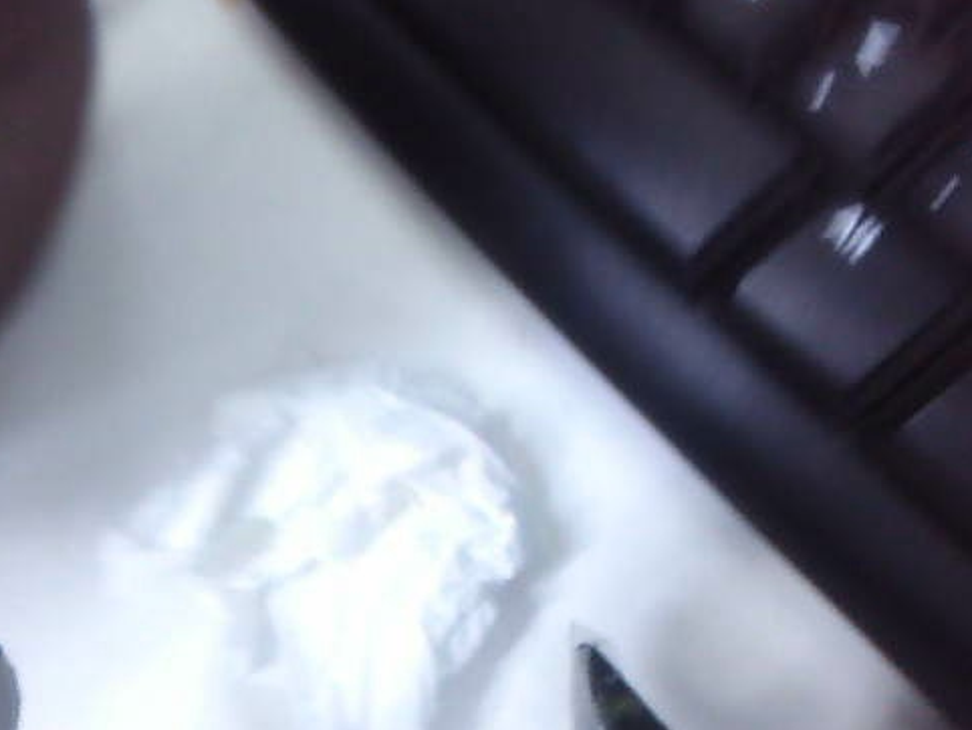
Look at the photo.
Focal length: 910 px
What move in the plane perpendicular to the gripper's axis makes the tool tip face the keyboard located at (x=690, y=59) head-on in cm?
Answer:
4.9 right / 4.5 up
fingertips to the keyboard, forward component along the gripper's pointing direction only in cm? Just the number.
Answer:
5.9
